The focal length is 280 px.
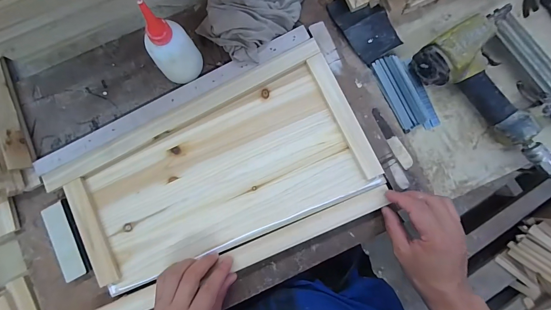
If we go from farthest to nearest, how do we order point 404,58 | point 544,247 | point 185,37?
point 544,247, point 404,58, point 185,37

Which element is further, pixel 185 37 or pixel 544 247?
pixel 544 247

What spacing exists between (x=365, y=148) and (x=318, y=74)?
13.3 centimetres

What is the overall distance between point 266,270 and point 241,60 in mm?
316

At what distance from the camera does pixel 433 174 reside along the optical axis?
0.453 m

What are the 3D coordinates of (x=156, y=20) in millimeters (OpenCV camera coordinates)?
(-138, -156, 320)

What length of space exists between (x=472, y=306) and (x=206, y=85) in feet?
1.482

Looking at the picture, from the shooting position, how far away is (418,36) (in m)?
0.475

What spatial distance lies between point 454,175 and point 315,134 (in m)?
0.226

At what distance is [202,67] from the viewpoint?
439mm

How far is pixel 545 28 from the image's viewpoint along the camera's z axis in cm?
48.6

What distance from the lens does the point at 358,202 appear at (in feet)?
1.364

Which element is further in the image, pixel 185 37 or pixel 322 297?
pixel 322 297

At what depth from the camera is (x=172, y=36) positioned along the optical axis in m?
0.349

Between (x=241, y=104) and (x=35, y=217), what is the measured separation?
0.351 m

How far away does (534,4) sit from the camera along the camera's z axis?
466 millimetres

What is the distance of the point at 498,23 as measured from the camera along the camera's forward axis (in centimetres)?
43.7

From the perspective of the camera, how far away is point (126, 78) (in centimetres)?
44.0

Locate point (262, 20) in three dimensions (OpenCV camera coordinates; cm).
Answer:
(-2.0, -19.9, 41.8)

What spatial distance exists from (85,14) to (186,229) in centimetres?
36.1

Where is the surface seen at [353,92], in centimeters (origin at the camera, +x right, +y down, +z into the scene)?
(11.8, -9.6, 43.7)

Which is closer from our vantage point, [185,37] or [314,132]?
[185,37]

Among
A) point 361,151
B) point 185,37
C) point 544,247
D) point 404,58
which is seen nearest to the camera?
point 185,37
